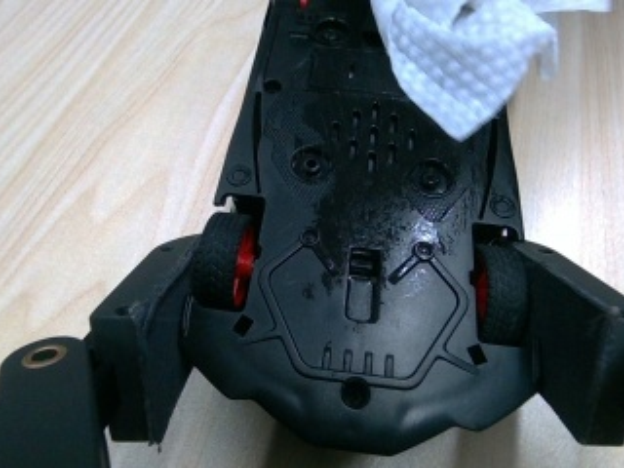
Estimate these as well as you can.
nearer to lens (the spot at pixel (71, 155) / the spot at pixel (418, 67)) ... spot at pixel (418, 67)
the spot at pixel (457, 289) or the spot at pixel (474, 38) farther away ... spot at pixel (474, 38)
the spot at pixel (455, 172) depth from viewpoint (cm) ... 9
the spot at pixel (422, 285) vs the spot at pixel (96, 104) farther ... spot at pixel (96, 104)
